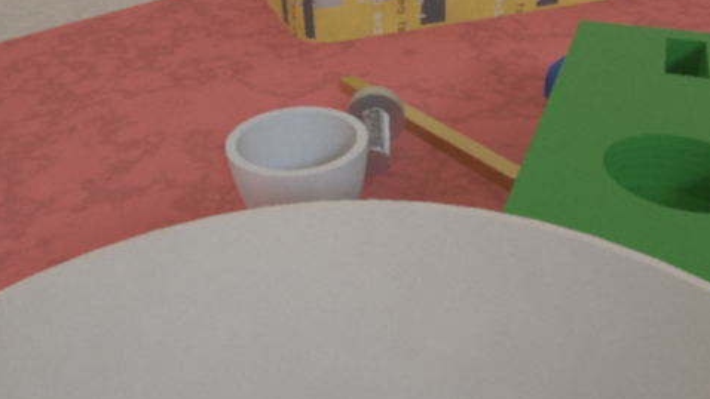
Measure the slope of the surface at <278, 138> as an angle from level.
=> ~82°
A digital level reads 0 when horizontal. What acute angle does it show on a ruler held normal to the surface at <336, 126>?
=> ~5°
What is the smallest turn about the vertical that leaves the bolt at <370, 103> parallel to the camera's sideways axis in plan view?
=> ~87°
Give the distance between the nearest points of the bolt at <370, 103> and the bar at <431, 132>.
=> ~0.6 cm
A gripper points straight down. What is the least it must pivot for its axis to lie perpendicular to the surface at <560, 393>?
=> ~83°
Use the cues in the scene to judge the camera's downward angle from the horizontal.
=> ~35°
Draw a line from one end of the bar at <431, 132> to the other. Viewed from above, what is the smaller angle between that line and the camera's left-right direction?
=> ~55°
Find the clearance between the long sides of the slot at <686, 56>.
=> ~1.5 cm
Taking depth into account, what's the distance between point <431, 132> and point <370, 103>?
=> ~3.6 cm
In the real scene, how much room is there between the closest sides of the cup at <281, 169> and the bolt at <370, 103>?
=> ~0.7 cm
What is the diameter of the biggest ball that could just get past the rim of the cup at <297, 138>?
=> ~4.9 cm
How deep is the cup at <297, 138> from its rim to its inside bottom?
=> ~3.5 cm
